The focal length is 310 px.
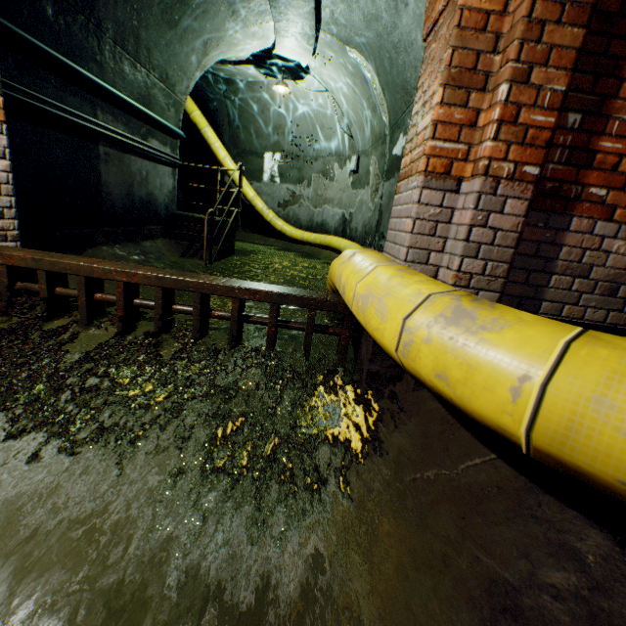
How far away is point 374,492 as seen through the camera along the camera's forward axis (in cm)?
141

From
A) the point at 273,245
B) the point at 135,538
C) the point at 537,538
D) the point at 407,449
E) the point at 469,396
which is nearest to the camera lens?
the point at 469,396

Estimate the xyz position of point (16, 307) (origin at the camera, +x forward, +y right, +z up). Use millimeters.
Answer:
(2531, -2401, 44)

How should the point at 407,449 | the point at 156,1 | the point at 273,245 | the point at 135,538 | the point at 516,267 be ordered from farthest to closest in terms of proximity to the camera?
the point at 273,245, the point at 156,1, the point at 516,267, the point at 407,449, the point at 135,538

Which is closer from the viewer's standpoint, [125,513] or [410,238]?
[125,513]

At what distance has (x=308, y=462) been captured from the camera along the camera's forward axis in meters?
1.58

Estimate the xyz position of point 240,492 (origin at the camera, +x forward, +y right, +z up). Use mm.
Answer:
(1384, -322, -794)

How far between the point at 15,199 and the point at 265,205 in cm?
866

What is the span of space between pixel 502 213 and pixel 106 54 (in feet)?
18.0

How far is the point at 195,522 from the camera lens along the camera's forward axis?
54.6 inches

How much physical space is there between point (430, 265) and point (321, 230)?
8834 mm

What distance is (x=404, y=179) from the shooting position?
2359 mm

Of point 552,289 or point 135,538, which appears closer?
point 135,538

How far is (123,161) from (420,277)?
219 inches

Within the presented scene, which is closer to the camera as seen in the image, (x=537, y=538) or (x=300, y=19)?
(x=537, y=538)

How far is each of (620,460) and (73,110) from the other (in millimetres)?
5552

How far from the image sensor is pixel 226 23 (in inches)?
229

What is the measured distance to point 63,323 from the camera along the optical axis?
103 inches

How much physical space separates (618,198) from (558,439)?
1952 millimetres

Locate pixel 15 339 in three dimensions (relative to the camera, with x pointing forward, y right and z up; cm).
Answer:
(233, -222, -20)

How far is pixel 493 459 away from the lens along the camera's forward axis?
4.67 ft

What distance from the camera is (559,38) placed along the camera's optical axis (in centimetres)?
162

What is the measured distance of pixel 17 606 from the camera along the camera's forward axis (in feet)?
3.58
